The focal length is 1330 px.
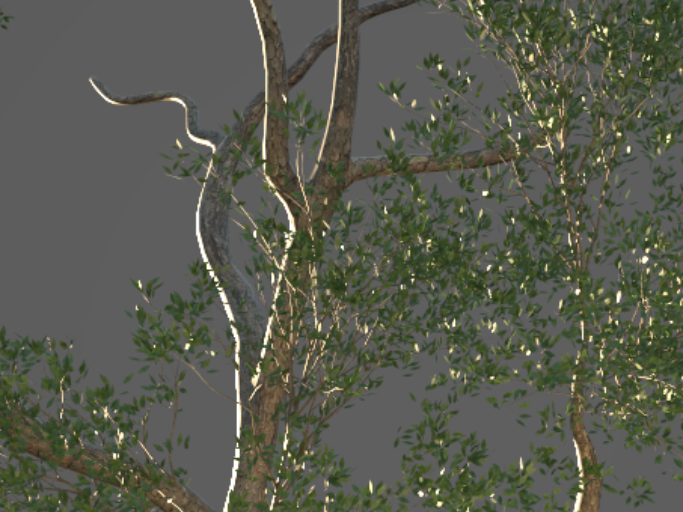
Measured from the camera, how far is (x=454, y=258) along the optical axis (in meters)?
7.84

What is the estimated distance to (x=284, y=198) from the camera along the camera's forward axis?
11.9 metres

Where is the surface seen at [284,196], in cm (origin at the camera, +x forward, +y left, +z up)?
(1184, 47, 50)

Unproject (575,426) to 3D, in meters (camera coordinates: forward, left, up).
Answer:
(9.13, -1.61, -1.19)

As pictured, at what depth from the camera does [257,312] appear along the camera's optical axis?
13340mm

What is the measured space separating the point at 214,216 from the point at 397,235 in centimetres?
644

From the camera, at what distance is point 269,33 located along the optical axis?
11314mm

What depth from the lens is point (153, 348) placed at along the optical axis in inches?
292

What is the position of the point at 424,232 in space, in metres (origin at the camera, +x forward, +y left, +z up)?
(7.63, -0.47, 0.13)

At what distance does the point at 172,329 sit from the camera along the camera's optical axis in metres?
7.42

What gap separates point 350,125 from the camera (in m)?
11.9

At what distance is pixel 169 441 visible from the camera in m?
8.02

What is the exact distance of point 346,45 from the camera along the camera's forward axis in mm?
11786
